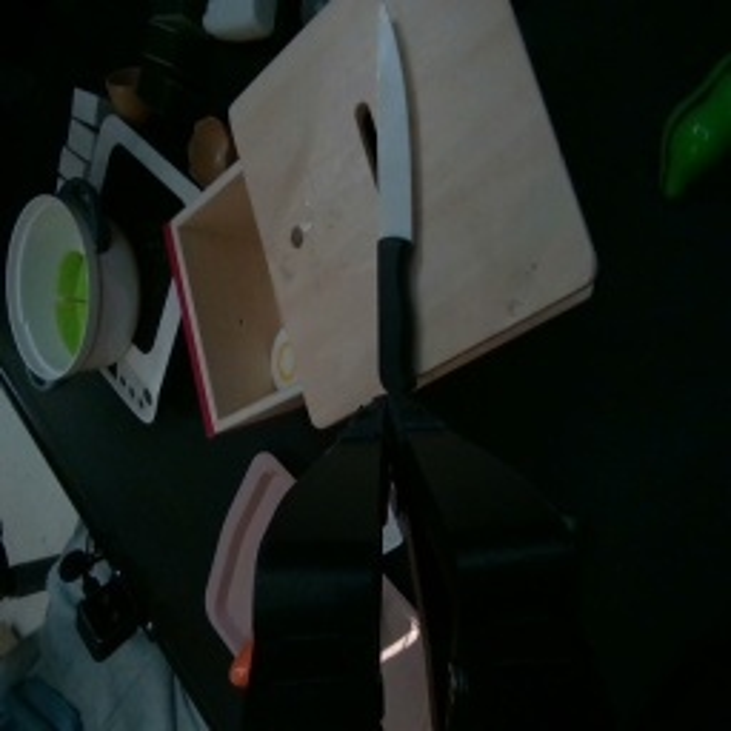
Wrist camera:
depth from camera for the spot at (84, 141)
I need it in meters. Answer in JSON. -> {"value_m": 0.46}
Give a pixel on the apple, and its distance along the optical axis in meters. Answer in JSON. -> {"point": null, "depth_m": null}
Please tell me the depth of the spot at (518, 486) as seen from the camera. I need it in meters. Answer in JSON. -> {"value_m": 0.09}
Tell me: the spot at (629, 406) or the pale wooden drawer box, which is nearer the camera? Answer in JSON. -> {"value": "pale wooden drawer box"}
